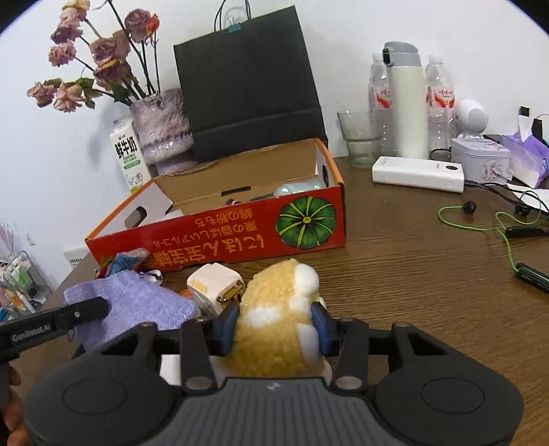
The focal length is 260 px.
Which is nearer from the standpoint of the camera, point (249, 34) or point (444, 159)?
point (249, 34)

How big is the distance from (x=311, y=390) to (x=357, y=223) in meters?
0.27

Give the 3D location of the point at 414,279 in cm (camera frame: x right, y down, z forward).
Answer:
(12.4, 2.9, 20.3)

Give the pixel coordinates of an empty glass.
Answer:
(360, 137)

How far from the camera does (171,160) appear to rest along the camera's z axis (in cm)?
49.5

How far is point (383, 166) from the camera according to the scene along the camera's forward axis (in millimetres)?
359

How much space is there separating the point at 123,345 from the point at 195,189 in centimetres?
43.8

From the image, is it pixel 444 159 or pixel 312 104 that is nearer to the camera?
pixel 312 104

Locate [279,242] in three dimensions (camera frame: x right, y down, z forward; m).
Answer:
(0.005, -0.005, 0.260)

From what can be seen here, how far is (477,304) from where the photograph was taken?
0.16 meters

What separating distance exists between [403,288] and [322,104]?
0.45 m

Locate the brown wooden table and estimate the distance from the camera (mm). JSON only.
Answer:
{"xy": [429, 274], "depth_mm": 202}

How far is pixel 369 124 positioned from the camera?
38.9cm

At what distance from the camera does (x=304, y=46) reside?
0.32m

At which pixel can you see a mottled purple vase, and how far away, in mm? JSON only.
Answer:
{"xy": [161, 129], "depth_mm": 445}

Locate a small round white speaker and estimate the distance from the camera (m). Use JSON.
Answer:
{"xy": [472, 118], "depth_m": 0.363}

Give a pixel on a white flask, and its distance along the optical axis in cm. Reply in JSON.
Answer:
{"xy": [408, 103], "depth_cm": 32.5}

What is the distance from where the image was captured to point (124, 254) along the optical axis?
250mm

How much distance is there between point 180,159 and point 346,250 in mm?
419

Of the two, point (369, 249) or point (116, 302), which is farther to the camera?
point (369, 249)

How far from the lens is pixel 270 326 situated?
11.5 cm

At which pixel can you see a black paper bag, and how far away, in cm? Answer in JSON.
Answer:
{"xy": [249, 86], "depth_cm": 39.4}

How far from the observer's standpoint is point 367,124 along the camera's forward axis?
15.34 inches
